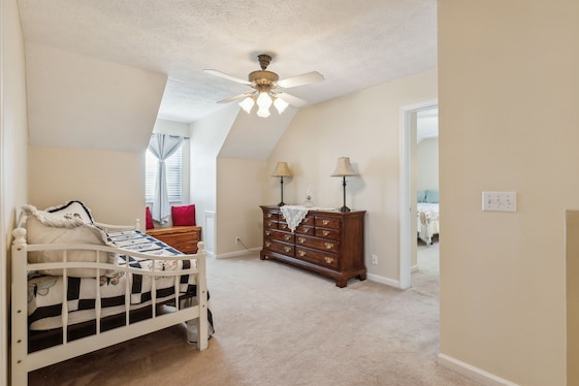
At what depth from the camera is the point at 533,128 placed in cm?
149

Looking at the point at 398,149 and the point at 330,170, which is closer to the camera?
the point at 398,149

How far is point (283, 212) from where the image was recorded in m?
4.12

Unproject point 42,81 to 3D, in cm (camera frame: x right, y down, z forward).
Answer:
(-232, -105, 277)

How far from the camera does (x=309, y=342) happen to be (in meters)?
2.17

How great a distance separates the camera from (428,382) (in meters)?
1.70

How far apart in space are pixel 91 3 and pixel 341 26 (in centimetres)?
171

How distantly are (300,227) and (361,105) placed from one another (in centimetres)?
177

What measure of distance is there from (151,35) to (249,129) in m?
2.23

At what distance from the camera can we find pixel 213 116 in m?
4.75

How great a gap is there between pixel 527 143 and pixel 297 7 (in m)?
1.62

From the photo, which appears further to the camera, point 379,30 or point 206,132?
point 206,132

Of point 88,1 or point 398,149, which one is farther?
point 398,149

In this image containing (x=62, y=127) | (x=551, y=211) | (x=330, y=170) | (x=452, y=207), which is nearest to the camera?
(x=551, y=211)

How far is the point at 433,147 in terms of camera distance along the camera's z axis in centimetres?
747

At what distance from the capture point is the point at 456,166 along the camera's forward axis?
1769mm

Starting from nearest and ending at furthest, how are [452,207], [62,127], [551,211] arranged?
[551,211]
[452,207]
[62,127]

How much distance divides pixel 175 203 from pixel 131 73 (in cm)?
274

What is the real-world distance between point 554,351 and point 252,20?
2695 millimetres

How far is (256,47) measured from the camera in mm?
2515

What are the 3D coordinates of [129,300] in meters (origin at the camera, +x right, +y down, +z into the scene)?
(-1.00, 0.67, 1.83)

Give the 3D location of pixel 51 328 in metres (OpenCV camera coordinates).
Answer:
(-1.30, 0.74, 1.62)

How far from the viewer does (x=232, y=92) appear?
3699 millimetres
